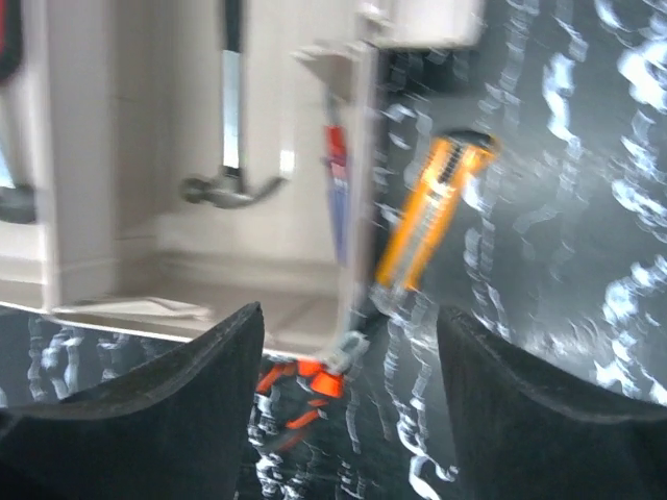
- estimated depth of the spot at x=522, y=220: 311 mm
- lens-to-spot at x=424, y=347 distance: 341 mm
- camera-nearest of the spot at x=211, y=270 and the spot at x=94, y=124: the spot at x=94, y=124
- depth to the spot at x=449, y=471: 344 mm
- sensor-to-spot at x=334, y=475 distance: 375 mm
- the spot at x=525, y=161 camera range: 306 mm
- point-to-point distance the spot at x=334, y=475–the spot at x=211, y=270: 200 mm
